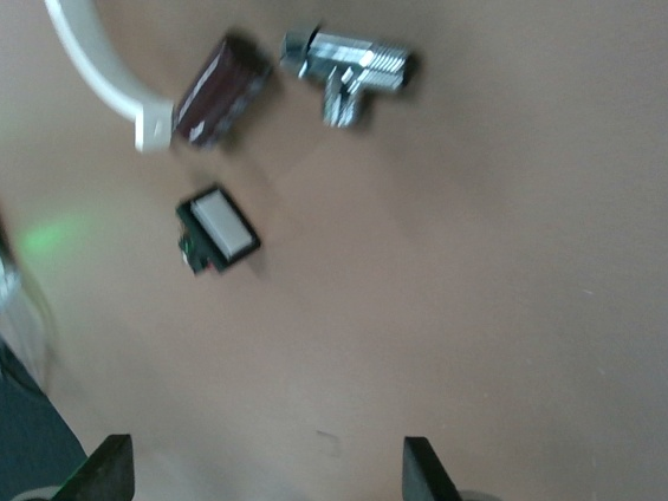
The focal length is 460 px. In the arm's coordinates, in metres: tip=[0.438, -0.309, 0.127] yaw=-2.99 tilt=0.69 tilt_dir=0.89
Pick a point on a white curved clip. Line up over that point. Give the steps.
White curved clip: at (129, 97)
Spot straight below the gripper: (397, 295)
Error right in the image ≈ -0.178 m
Error up in the image ≈ 0.098 m
Image right, in the arm's axes = (cos(yaw), sin(yaw)) = (cos(-2.99), sin(-2.99)) = (-0.989, -0.151)
Image up, in the arm's axes = (-sin(yaw), cos(yaw)) = (0.151, -0.989)
Move = error right × image right + error up × image up = -0.178 × (-0.989, -0.151) + 0.098 × (0.151, -0.989) = (0.191, -0.070) m
Target = tip + move = (0.438, -0.309) + (0.191, -0.070) = (0.629, -0.379) m
Distance to move = √(0.191² + (-0.070)²) = 0.203 m
Lined up before the move (within 0.02 m)? 0.203 ≥ 0.02, so no
